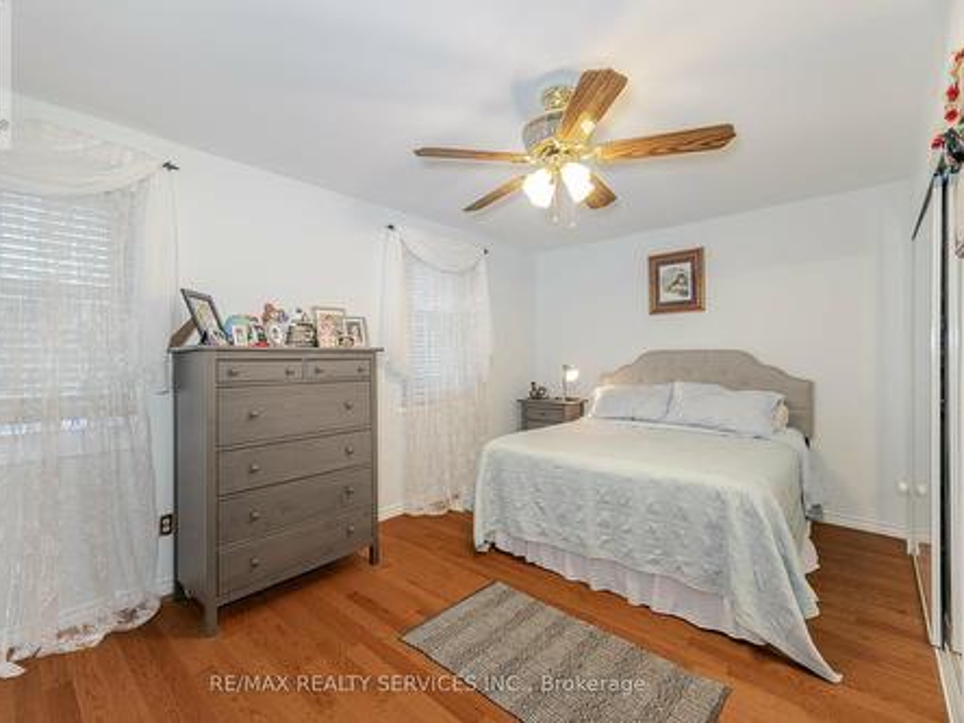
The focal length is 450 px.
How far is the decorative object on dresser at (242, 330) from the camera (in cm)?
229.3
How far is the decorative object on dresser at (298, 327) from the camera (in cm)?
254.8
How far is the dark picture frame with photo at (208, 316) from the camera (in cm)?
221.5
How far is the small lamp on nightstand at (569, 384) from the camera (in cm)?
424.8
